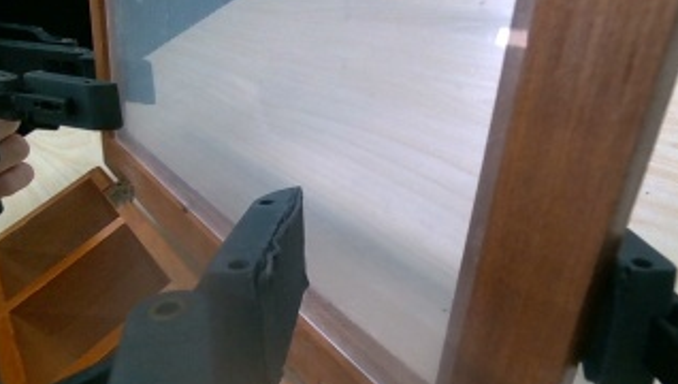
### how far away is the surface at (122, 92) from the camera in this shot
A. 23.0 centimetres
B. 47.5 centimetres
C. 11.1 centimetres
A

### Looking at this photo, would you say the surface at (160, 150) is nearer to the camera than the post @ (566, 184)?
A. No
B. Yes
A

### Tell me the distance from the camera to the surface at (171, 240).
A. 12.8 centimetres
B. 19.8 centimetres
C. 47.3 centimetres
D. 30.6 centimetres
B

